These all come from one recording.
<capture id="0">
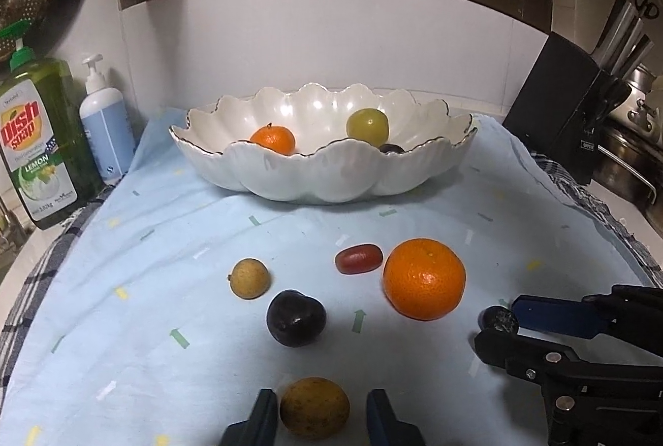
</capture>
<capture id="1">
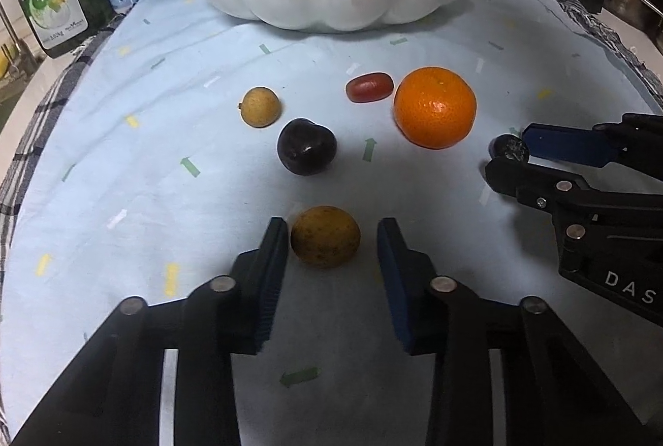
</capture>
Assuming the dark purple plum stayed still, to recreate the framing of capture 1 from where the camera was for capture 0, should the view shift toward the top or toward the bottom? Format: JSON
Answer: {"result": "toward the bottom"}
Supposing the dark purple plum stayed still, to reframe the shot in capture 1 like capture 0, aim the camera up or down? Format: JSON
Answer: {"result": "up"}
